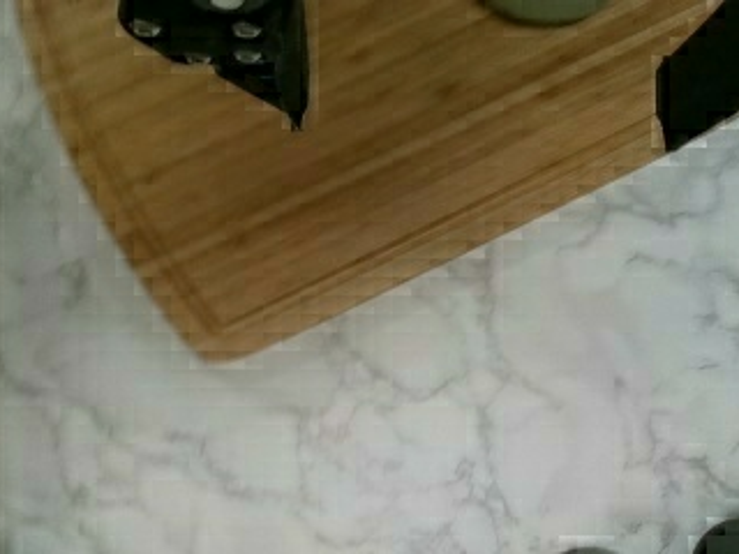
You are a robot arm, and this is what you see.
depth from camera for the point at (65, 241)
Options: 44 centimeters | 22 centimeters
44 centimeters
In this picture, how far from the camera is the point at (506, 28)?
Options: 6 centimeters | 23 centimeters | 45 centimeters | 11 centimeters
45 centimeters
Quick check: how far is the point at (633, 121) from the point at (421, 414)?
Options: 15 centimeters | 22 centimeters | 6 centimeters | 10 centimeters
22 centimeters
